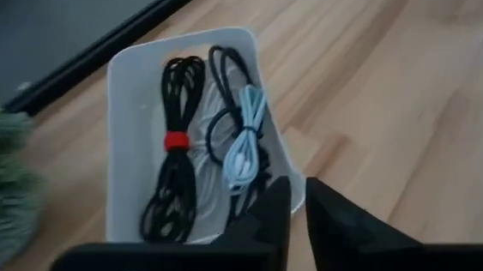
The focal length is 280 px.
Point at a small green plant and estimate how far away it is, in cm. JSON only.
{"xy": [19, 181], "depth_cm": 20.2}
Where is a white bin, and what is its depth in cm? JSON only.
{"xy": [135, 69], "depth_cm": 27.3}
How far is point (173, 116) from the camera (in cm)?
26.1
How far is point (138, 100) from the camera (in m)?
0.28
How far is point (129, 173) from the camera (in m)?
0.22
